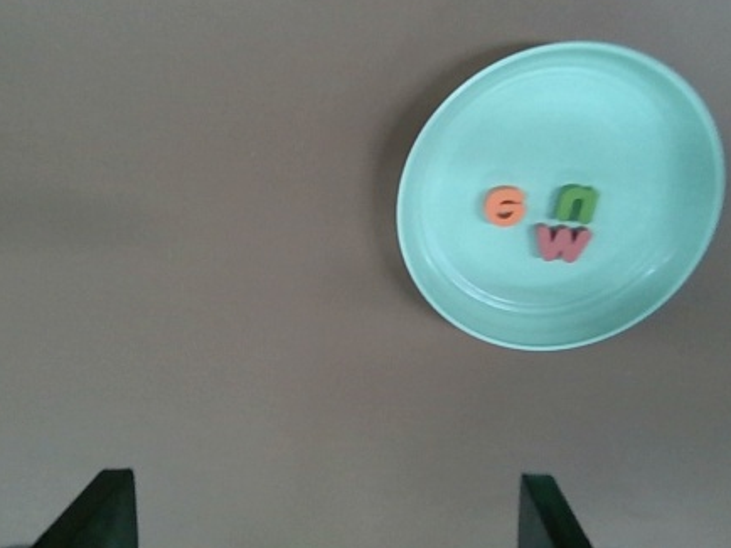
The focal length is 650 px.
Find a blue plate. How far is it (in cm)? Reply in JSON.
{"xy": [561, 193], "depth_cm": 41.1}
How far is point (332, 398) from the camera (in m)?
0.479
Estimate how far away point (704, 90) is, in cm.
39.4
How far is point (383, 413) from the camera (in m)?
0.485
